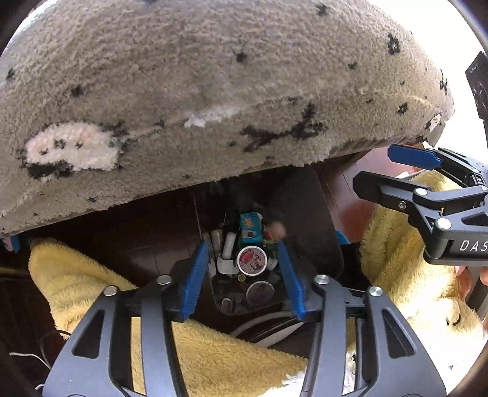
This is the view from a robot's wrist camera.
the round printed lid_width = 6.6 centimetres.
the round printed lid depth estimate = 38.6 centimetres.
estimated depth of the grey speckled rug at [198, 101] = 10.7 centimetres.
measured depth of the pale tube = 39.0 centimetres.
